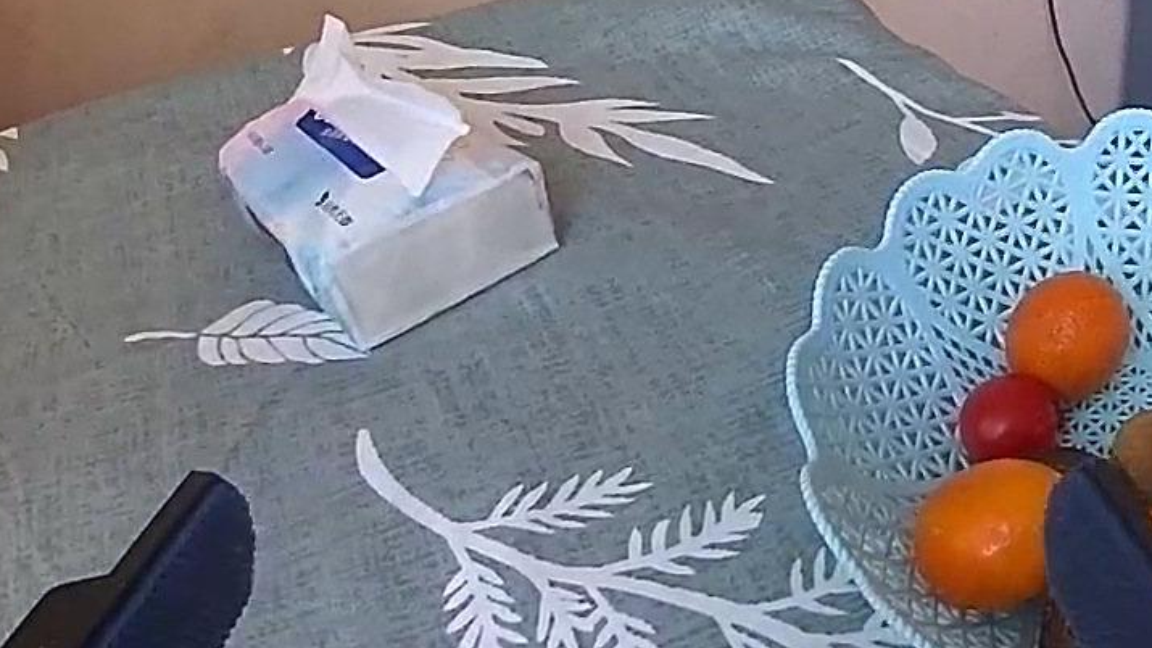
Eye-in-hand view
If objects are stored in an array ordered by image column, with index 0 at the left, which gets the last index: the tissue pack or the red fruit at column 1011, row 421?
the red fruit

Counting the tissue pack and the red fruit at column 1011, row 421, how many lie further left in the image than the red fruit at column 1011, row 421: none or one?
one

